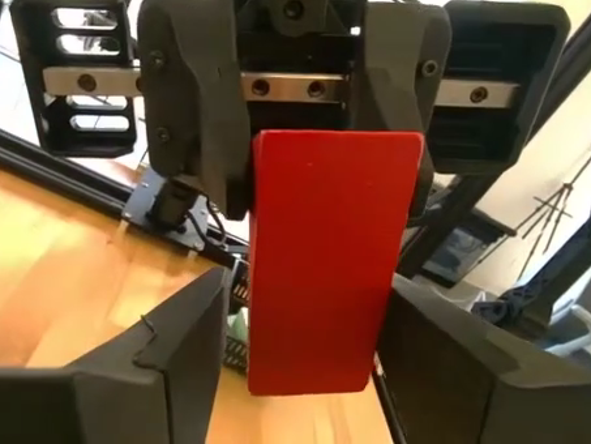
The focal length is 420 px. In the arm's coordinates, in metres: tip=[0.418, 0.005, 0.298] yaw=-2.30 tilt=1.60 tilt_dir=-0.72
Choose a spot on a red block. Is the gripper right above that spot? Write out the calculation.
Red block: pixel (335, 176)
Going straight down, the gripper lands at: (293, 286)
Gap right in the image ≈ -0.008 m, ignoring height (the point only appears right of the landing spot because of the viewpoint)
Gap up in the image ≈ -0.006 m, ignoring height (the point only appears above the landing spot because of the viewpoint)
Image right, in the arm's axes = (cos(yaw), sin(yaw)) = (cos(-2.30), sin(-2.30)) = (-0.666, -0.746)
Image up, in the arm's axes = (-sin(yaw), cos(yaw)) = (0.746, -0.666)
Move = gap right × image right + gap up × image up = -0.008 × (-0.666, -0.746) + (-0.006) × (0.746, -0.666) = (0.001, 0.010) m
New position = tip + move = (0.418, 0.005) + (0.001, 0.010) = (0.419, 0.015) m
Distance to move = √(0.001² + 0.010²) = 0.010 m
Lined up (within 0.02 m)? 0.010 < 0.02, so yes
